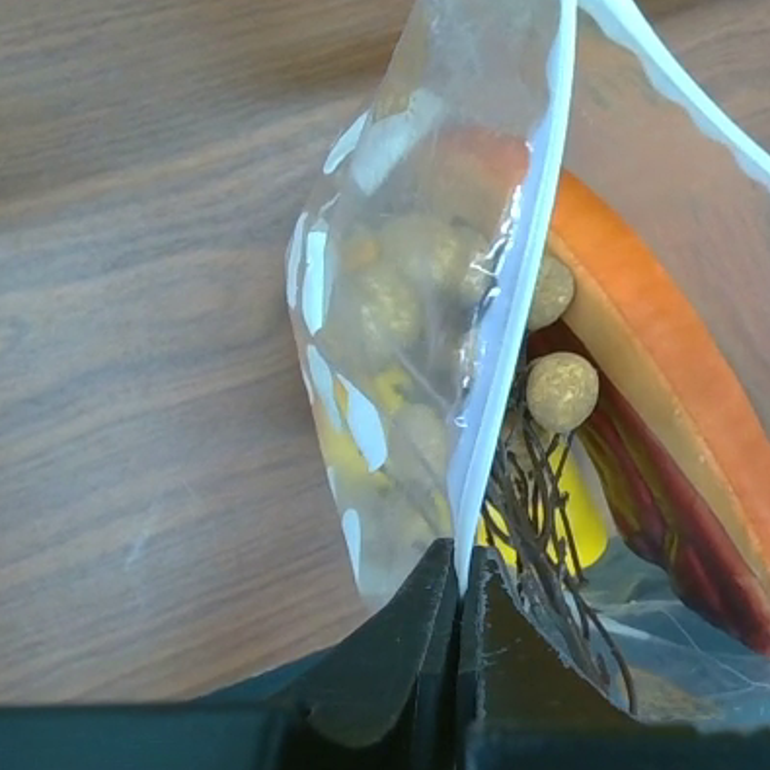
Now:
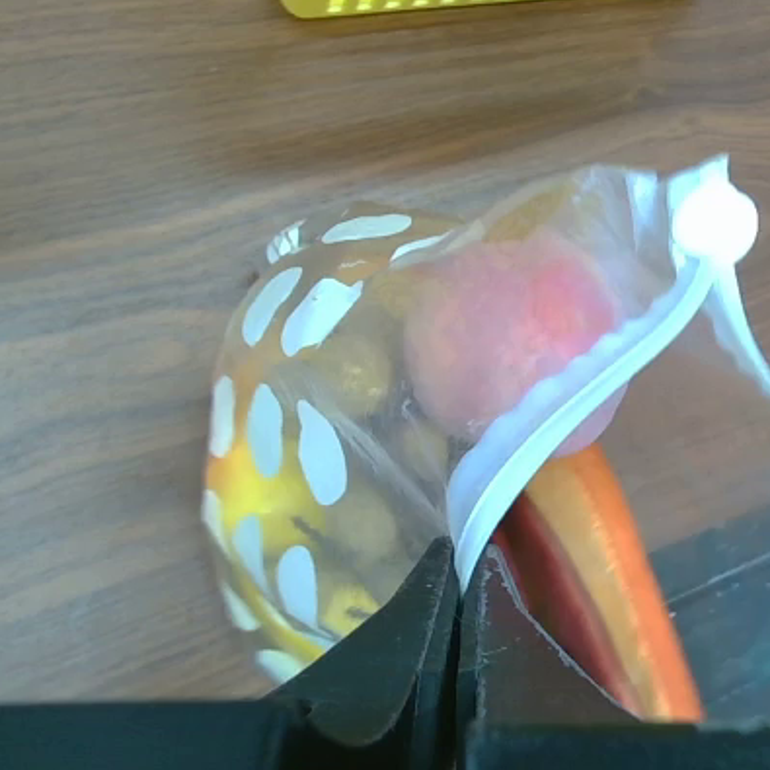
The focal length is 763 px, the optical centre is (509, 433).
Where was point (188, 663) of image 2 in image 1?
[240, 606]
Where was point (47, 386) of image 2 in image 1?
[87, 334]
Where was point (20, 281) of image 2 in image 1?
[52, 225]
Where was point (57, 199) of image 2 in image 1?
[82, 135]
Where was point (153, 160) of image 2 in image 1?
[178, 87]
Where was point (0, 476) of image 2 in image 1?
[49, 425]
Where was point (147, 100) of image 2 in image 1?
[168, 18]
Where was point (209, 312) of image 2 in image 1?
[246, 251]
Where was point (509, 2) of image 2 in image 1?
out of view
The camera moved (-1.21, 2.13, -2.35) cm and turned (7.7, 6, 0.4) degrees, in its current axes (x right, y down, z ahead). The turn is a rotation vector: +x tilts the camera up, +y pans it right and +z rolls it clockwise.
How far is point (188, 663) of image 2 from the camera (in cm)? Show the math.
In image 1: (240, 606)
Lens distortion: small
With the camera's turn undone = (240, 606) rotated by (-7.7, -6, -0.4) degrees = (134, 731)
Shift in y = 731 − 663 = 68 px
Pixels from centre = 731 − 433 = 298 px
Depth = (focal length × move down − pixels from centre × move ahead) ÷ shift = (763 × 2.13 − 298 × (-2.35)) ÷ 68 = (1625.19 − (-700.3)) ÷ 68 = 2325.49 ÷ 68 = 34.2 cm
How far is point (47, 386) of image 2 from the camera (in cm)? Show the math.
In image 1: (87, 334)
Lens distortion: small
With the camera's turn undone = (87, 334) rotated by (-7.7, -6, -0.4) degrees = (-20, 437)
Shift in x = -20 − 47 = -67 px
Pixels from centre = -20 − 509 = -529 px
Depth = (focal length × move right − pixels from centre × move ahead) ÷ shift = (763 × (-1.21) − (-529) × (-2.35)) ÷ (-67) = (-923.23 − 1243.15) ÷ (-67) = -2166.38 ÷ (-67) = 32.3 cm
